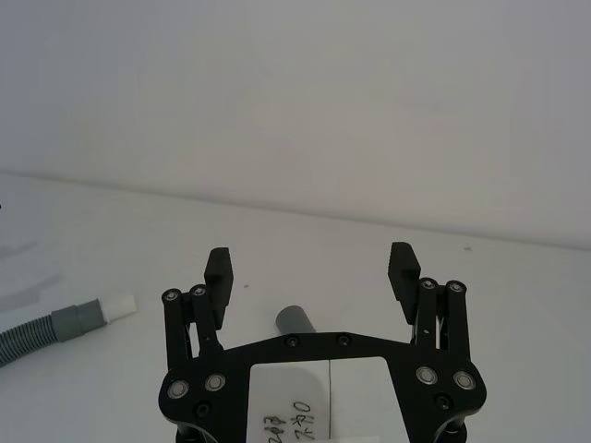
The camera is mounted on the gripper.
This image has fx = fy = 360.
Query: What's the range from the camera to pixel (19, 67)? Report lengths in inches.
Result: 17.8in
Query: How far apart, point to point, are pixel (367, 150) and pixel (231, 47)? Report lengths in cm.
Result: 19.2cm
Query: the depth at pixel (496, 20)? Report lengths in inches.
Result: 13.2in
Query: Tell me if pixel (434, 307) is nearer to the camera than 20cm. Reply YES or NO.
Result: YES
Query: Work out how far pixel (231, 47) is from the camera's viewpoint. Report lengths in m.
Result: 0.395m
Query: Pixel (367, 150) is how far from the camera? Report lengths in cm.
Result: 43.1cm
